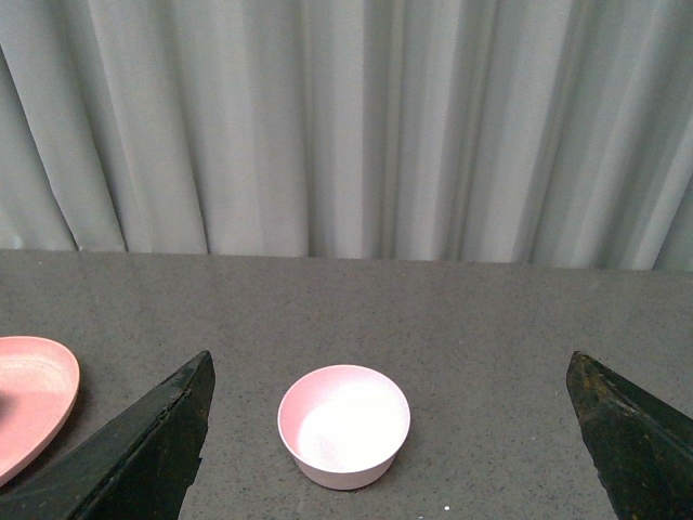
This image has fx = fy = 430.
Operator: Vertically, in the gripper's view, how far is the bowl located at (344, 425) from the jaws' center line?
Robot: down by 29.1 centimetres
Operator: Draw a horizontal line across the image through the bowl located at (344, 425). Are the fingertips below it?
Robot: no
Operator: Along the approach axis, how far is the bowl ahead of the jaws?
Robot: 22.2 centimetres
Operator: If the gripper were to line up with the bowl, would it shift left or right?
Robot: left
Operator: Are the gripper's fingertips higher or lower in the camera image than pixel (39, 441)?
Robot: higher
